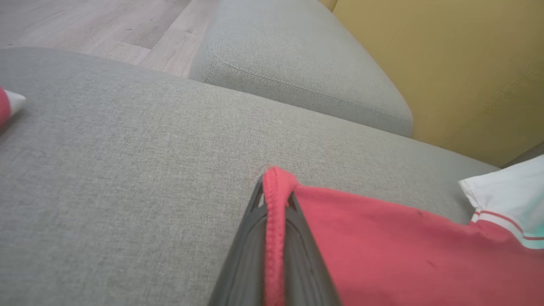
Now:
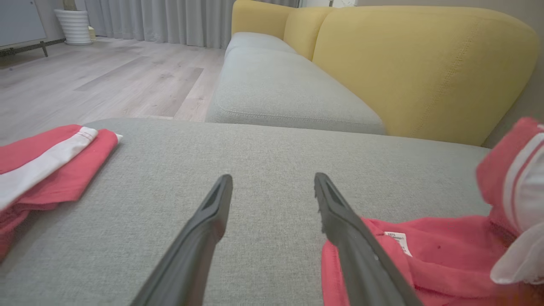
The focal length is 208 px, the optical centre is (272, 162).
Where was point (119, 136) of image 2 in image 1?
[16, 98]
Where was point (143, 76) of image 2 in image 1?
out of view
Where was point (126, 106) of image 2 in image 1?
[91, 23]
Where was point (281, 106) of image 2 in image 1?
[301, 73]
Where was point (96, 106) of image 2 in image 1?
[51, 17]
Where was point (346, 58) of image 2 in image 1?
[379, 20]
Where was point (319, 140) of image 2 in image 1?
[361, 149]
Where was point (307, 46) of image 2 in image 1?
out of view
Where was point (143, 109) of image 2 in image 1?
[112, 31]
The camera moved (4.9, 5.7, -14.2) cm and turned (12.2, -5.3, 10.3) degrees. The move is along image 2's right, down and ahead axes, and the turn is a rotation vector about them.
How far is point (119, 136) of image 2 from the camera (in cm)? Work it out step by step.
In image 1: (16, 98)
Lens distortion: too large to triangulate
Depth by eye: about 30.3 cm
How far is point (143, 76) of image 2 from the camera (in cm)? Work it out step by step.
In image 1: out of view, so can't triangulate
Depth by eye: about 171.6 cm
